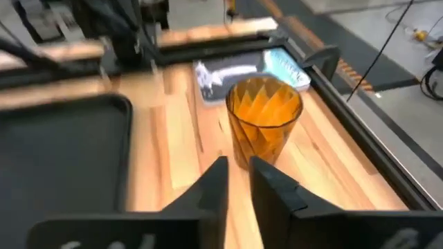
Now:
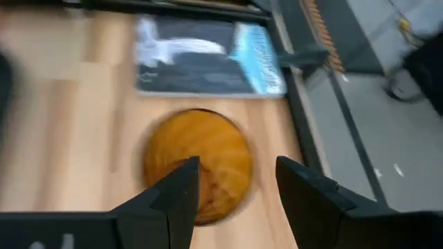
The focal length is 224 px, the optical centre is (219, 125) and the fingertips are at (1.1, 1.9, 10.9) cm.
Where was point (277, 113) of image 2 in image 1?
[316, 104]
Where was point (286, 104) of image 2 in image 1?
[319, 96]
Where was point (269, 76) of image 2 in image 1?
[295, 75]
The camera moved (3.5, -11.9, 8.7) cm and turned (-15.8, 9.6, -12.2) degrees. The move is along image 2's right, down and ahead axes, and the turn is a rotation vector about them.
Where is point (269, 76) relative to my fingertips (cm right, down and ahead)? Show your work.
Same point in image 1: (295, 75)
Lens distortion: small
Corrected for the turn = (295, 75) rotated by (15.8, -9.6, 12.2) degrees = (276, 24)
Parallax in y = 24 - 76 = -52 px
Pixels from centre = 24 - 125 = -101 px
Depth = (focal length · move down - pixels from centre · move ahead) / parallax = (224 · (-11.9) - (-101) · 8.7) / (-52) = (-2665.6 - (-878.7)) / (-52) = -1786.9 / (-52) = 34.4 cm
Right of the camera = (x - centre x) · depth / focal length = (269 - 219) · 34.4 / 224 = 7.7 cm
Down from the camera = (y - centre y) · depth / focal length = (76 - 125) · 34.4 / 224 = -7.5 cm
From the fingertips = (right, down, depth) - fingertips = (7.7, -7.5, 34.4) - (1.1, 1.9, 10.9) = (6.6, -9.4, 23.5) cm
Would the fingertips close on that exact spot? no
